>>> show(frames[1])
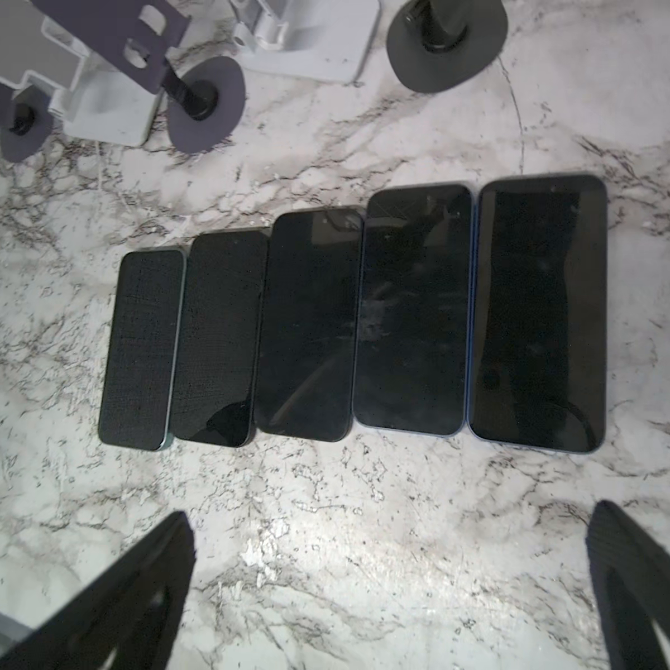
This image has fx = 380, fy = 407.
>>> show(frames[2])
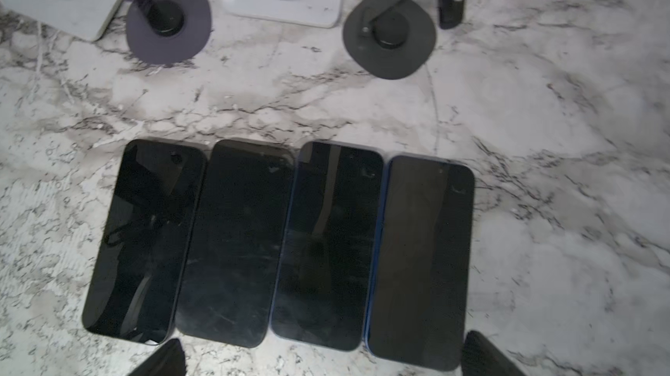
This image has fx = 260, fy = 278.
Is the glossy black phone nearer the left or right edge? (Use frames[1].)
Right
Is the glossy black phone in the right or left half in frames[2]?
Left
